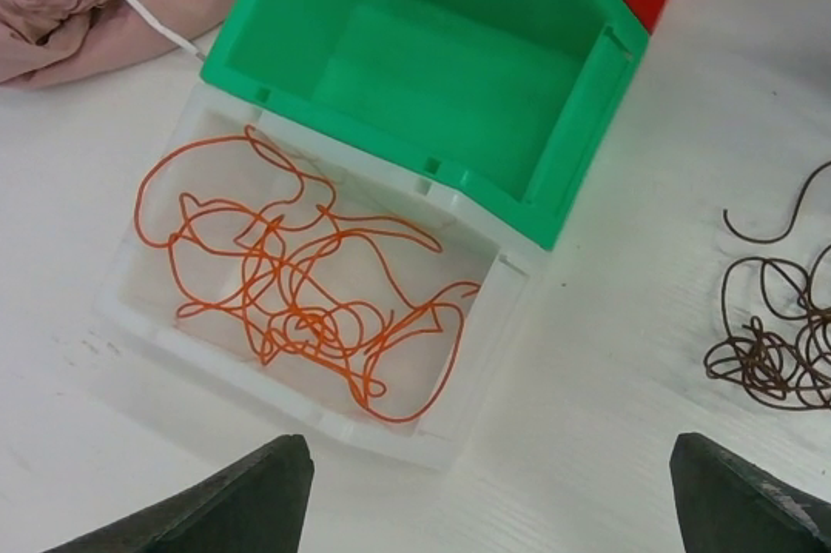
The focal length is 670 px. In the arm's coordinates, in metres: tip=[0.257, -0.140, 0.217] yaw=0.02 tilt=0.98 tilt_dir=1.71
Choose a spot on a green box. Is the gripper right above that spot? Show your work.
Green box: pixel (466, 82)
Spot straight below the gripper: (562, 432)
Error right in the picture ≈ -0.049 m
Error up in the picture ≈ 0.195 m
Picture right, in the arm's axes = (cos(yaw), sin(yaw)) = (cos(0.02), sin(0.02)) = (1.000, 0.020)
Picture up, in the arm's axes = (-sin(yaw), cos(yaw)) = (-0.020, 1.000)
Move = error right × picture right + error up × picture up = -0.049 × (1.000, 0.020) + 0.195 × (-0.020, 1.000) = (-0.053, 0.194) m
New position = tip + move = (0.257, -0.140) + (-0.053, 0.194) = (0.204, 0.054) m
Distance to move = √((-0.053)² + 0.194²) = 0.201 m
Lined up (within 0.02 m)? 0.201 ≥ 0.02, so no
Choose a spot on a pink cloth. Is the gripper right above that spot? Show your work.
Pink cloth: pixel (43, 37)
Spot straight below the gripper: (562, 432)
Error right in the picture ≈ -0.289 m
Error up in the picture ≈ 0.229 m
Picture right, in the arm's axes = (cos(yaw), sin(yaw)) = (cos(0.02), sin(0.02)) = (1.000, 0.020)
Picture up, in the arm's axes = (-sin(yaw), cos(yaw)) = (-0.020, 1.000)
Move = error right × picture right + error up × picture up = -0.289 × (1.000, 0.020) + 0.229 × (-0.020, 1.000) = (-0.294, 0.223) m
New position = tip + move = (0.257, -0.140) + (-0.294, 0.223) = (-0.037, 0.083) m
Distance to move = √((-0.294)² + 0.223²) = 0.369 m
Lined up (within 0.02 m)? 0.369 ≥ 0.02, so no
